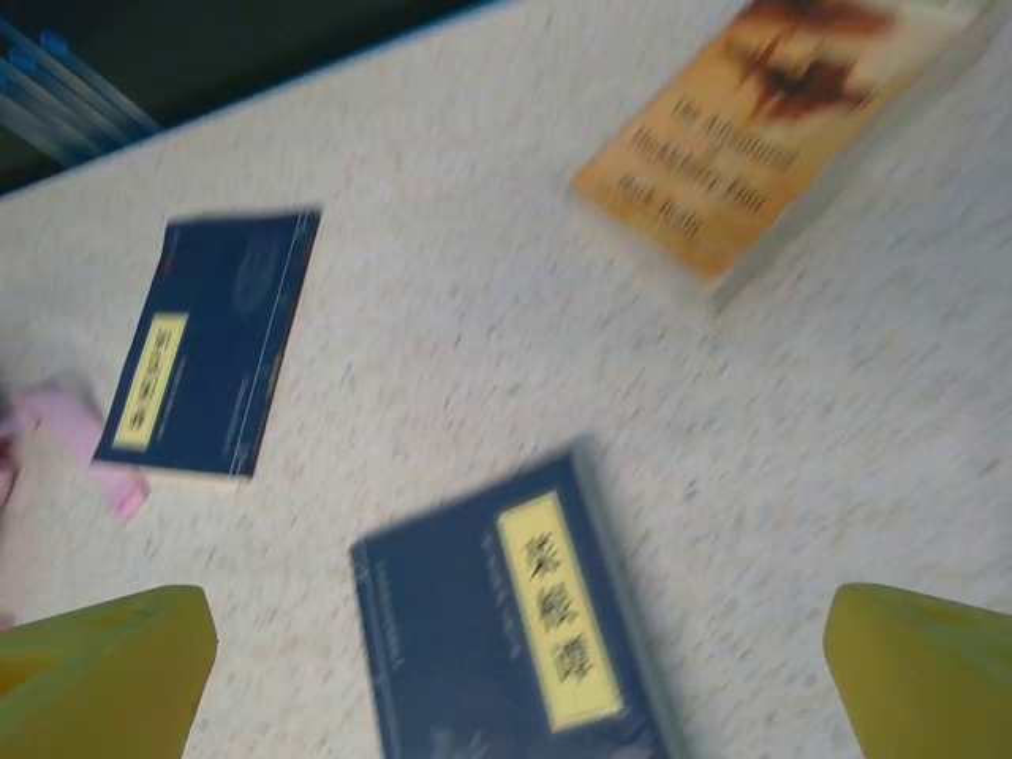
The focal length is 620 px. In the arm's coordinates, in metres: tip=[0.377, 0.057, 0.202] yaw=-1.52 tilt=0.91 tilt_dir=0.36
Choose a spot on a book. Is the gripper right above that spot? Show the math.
Book: at (503, 633)
Going straight down, the gripper lands at: (681, 629)
Offset right in the picture ≈ -0.075 m
Offset up in the picture ≈ 0.000 m
Picture right, in the arm's axes = (cos(yaw), sin(yaw)) = (cos(-1.52), sin(-1.52)) = (0.051, -0.999)
Picture up, in the arm's axes = (-sin(yaw), cos(yaw)) = (0.999, 0.051)
Move = offset right × picture right + offset up × picture up = -0.075 × (0.051, -0.999) + 0.000 × (0.999, 0.051) = (-0.004, 0.075) m
Target = tip + move = (0.377, 0.057) + (-0.004, 0.075) = (0.373, 0.132) m
Distance to move = √((-0.004)² + 0.075²) = 0.075 m
Lined up (within 0.02 m)? 0.075 ≥ 0.02, so no
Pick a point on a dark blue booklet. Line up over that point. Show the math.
Dark blue booklet: at (192, 404)
Going straight down, the gripper lands at: (681, 629)
Offset right in the picture ≈ -0.292 m
Offset up in the picture ≈ 0.138 m
Picture right, in the arm's axes = (cos(yaw), sin(yaw)) = (cos(-1.52), sin(-1.52)) = (0.051, -0.999)
Picture up, in the arm's axes = (-sin(yaw), cos(yaw)) = (0.999, 0.051)
Move = offset right × picture right + offset up × picture up = -0.292 × (0.051, -0.999) + 0.138 × (0.999, 0.051) = (0.123, 0.299) m
Target = tip + move = (0.377, 0.057) + (0.123, 0.299) = (0.500, 0.356) m
Distance to move = √(0.123² + 0.299²) = 0.323 m
Lined up before the move (within 0.02 m)? 0.323 ≥ 0.02, so no
